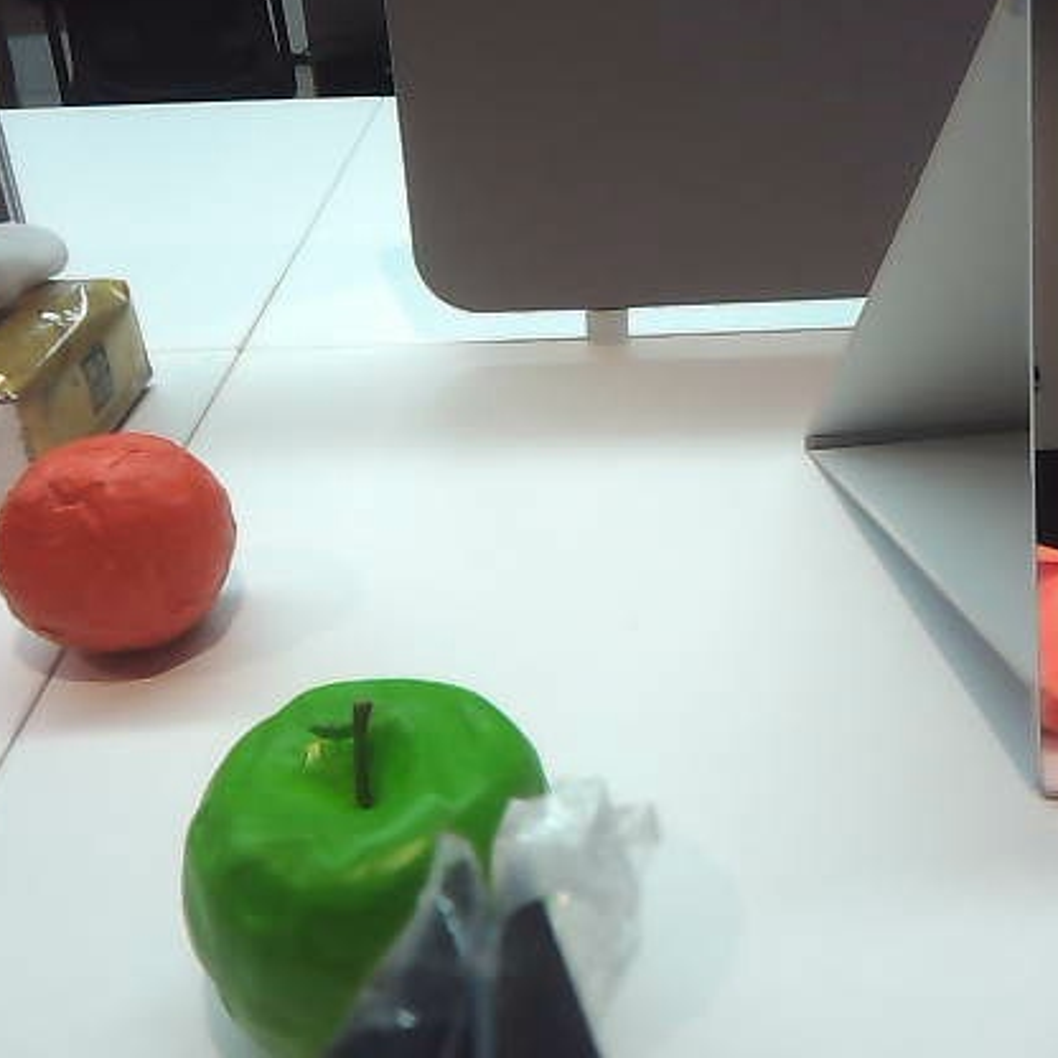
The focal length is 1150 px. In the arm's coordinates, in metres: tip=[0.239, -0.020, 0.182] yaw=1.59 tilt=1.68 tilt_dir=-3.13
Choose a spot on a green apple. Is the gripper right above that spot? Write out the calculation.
Green apple: at (339, 858)
Where the gripper would land: below the picture
Gap right in the picture ~ -0.046 m
Gap up in the picture ~ 0.102 m
Picture right, in the arm's axes = (cos(yaw), sin(yaw)) = (cos(1.59), sin(1.59)) = (-0.019, 1.000)
Picture up, in the arm's axes = (-sin(yaw), cos(yaw)) = (-1.000, -0.019)
Move = gap right * picture right + gap up * picture up = -0.046 * (-0.019, 1.000) + 0.102 * (-1.000, -0.019) = (-0.101, -0.048) m
Goal = tip + move = (0.239, -0.020) + (-0.101, -0.048) = (0.138, -0.068) m
Distance to move = sqrt((-0.101)**2 + (-0.048)**2) = 0.112 m
Lined up (within 0.02 m)? 0.112 >= 0.02, so no
